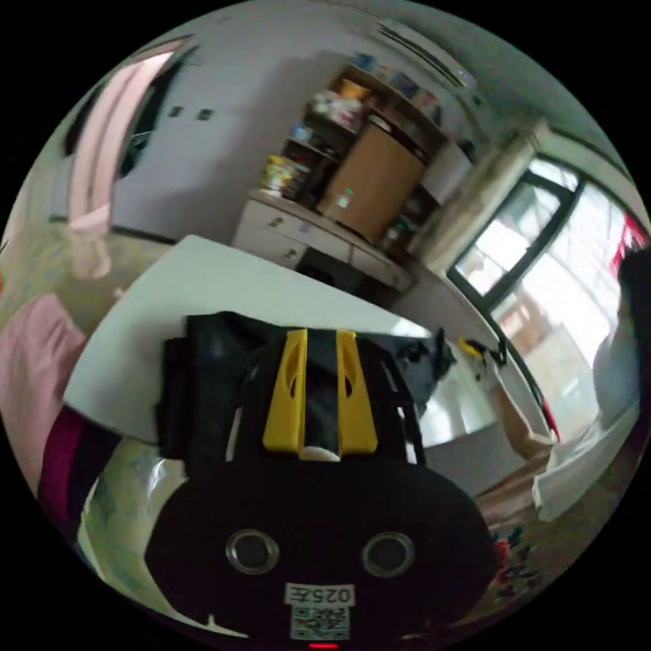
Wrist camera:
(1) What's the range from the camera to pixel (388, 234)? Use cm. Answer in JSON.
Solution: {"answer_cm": 147.3}
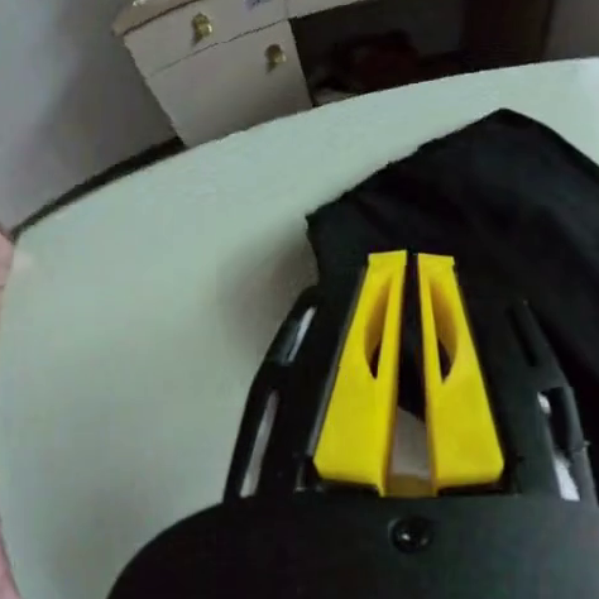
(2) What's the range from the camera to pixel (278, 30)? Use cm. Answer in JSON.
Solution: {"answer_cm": 97.5}
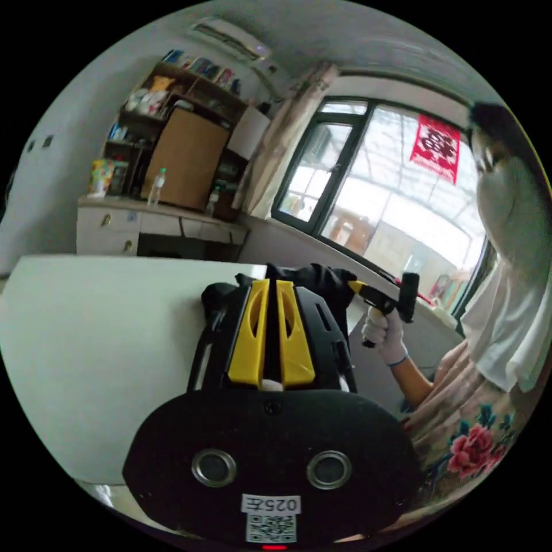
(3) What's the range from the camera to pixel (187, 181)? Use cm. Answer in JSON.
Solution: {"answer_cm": 111.6}
